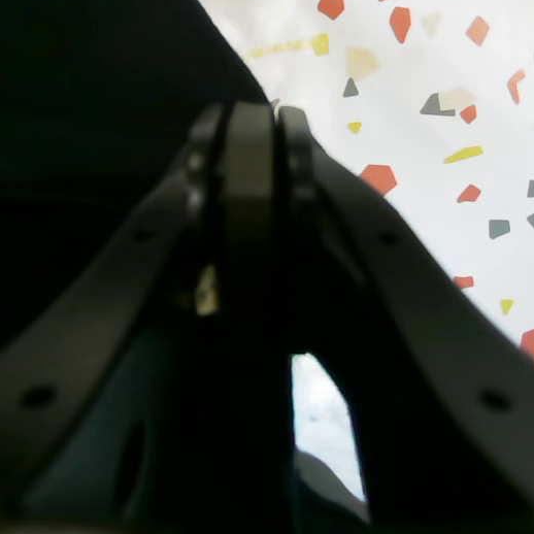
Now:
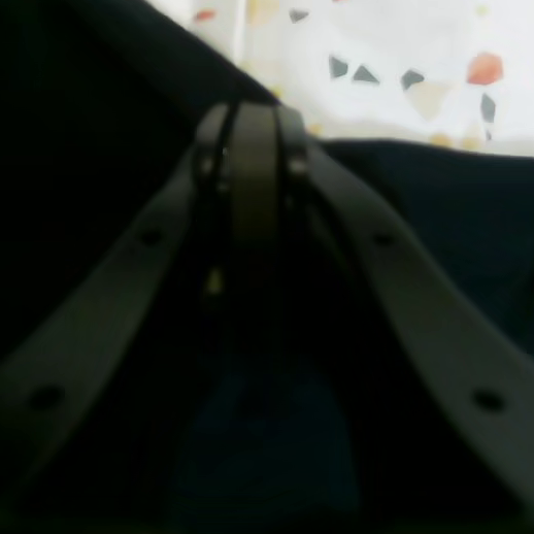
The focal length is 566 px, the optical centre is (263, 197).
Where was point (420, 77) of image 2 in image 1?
hidden
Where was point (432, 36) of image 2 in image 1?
hidden
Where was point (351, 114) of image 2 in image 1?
hidden
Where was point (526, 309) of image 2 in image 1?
hidden
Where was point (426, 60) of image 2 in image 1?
hidden
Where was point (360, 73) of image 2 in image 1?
hidden
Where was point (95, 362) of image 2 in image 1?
on the gripper
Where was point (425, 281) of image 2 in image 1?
on the gripper
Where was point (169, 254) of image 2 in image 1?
on the gripper
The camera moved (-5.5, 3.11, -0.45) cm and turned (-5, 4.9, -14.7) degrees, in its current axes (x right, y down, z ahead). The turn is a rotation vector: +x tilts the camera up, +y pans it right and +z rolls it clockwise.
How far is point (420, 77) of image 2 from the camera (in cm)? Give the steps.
Match in image 1: hidden, so can't triangulate
Depth ≈ 19.8 cm
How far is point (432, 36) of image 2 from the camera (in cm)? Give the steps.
Match in image 1: hidden, so can't triangulate
Depth ≈ 19.5 cm
